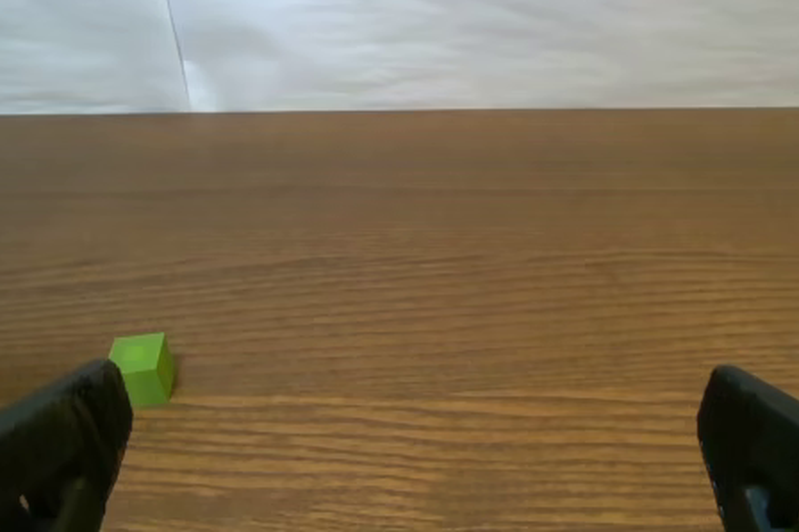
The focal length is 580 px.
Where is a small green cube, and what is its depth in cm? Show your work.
Pixel: (141, 356)
Edge pixels: (137, 336), (148, 403)
Size in pixels = √((148 − 137)² + (403 − 336)²) = 68 px
True size ≈ 3.5 cm
Distance = focal length × true size ÷ size in pixels = 580 × 3.5 ÷ 68 = 29.9 cm
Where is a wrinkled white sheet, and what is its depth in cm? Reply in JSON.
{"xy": [8, 20], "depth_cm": 57.4}
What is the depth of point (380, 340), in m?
0.345
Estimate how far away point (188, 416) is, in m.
0.299
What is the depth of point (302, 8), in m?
0.568
